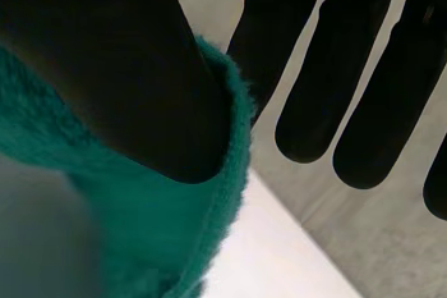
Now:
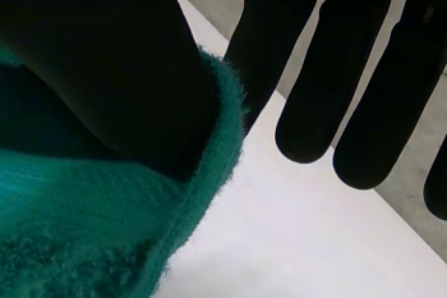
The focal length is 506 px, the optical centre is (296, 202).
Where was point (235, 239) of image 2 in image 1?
out of view
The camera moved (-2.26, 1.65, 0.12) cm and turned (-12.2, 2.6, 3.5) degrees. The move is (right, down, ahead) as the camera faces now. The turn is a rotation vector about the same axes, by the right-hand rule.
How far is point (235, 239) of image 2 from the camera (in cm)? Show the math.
In image 1: out of view, so can't triangulate
Depth ~ 37.1 cm
